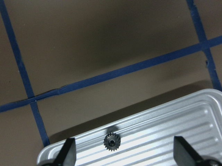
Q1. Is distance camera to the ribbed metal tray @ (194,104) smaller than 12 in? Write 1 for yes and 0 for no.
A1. 1

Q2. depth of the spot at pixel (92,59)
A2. 213 mm

